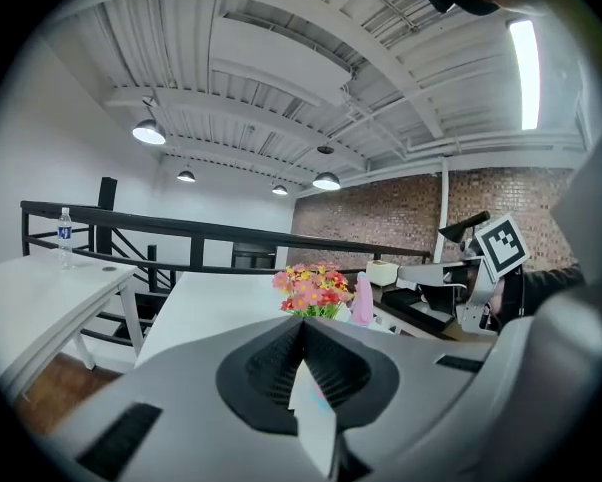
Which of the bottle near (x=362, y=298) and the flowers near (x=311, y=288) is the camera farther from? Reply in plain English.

The flowers lies farther out.

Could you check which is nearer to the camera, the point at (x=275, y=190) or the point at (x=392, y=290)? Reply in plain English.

Pretty sure it's the point at (x=392, y=290).

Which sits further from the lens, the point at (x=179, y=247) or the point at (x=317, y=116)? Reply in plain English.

The point at (x=179, y=247) is further away.

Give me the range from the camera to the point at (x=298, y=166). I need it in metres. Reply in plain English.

The depth is 4.37 meters.

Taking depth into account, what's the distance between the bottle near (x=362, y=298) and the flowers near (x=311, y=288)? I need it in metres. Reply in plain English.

That's roughly 0.08 meters.

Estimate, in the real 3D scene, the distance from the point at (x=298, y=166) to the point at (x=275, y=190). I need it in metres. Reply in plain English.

It comes to 1.03 meters.

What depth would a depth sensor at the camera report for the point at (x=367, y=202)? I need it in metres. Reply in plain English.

3.49 meters or so.

